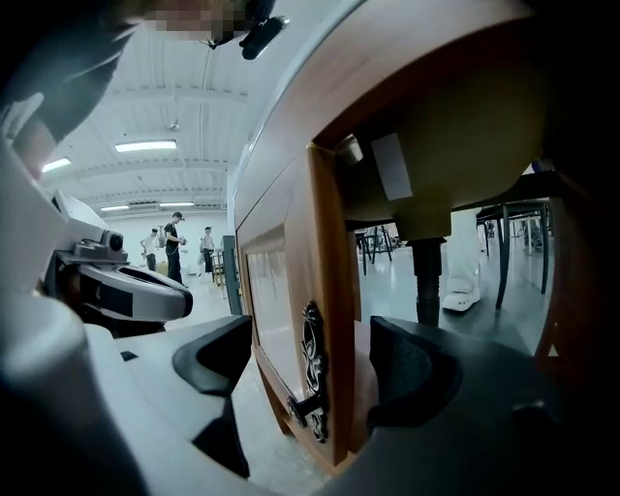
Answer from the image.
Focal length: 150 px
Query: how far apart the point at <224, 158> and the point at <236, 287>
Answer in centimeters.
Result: 334.8 centimeters
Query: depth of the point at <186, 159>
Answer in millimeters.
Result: 2422 millimeters
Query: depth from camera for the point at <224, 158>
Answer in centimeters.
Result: 282.3 centimeters
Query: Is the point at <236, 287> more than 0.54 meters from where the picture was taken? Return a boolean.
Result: True
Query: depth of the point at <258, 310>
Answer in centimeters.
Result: 22.6 centimeters
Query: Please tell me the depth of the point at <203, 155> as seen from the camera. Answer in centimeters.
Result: 251.0 centimeters
